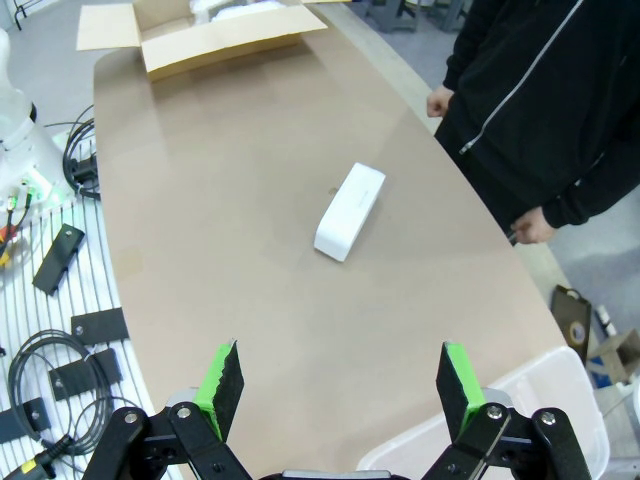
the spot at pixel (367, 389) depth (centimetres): 44.1
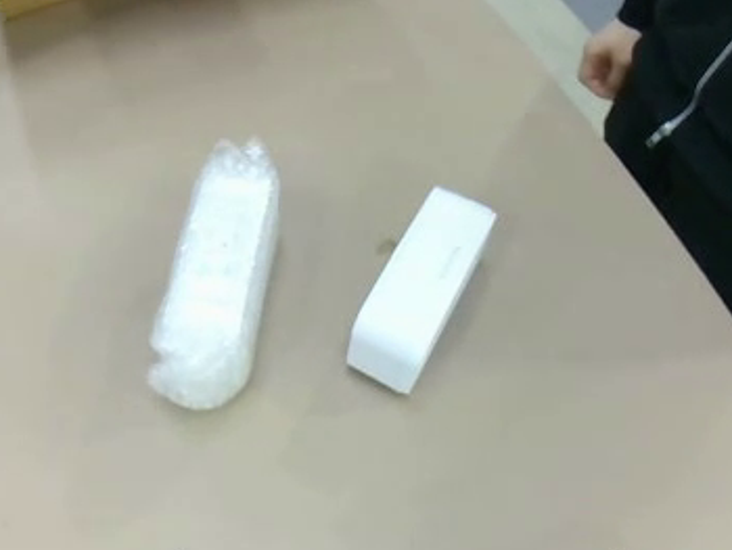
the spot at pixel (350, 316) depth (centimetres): 53.8
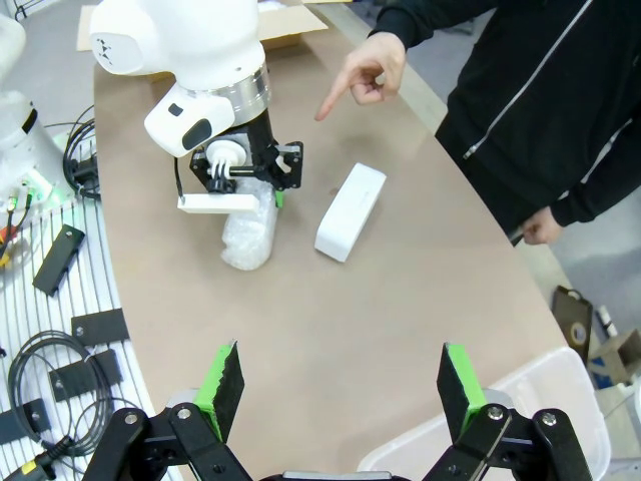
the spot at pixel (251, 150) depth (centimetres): 35.8
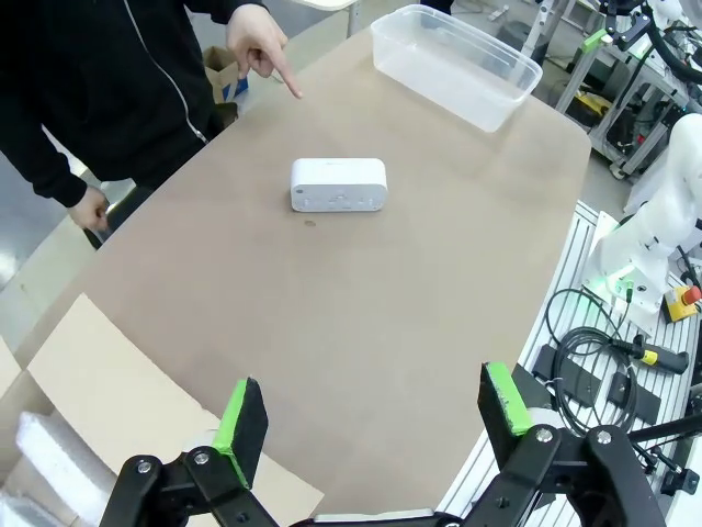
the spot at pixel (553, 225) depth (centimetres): 62.4
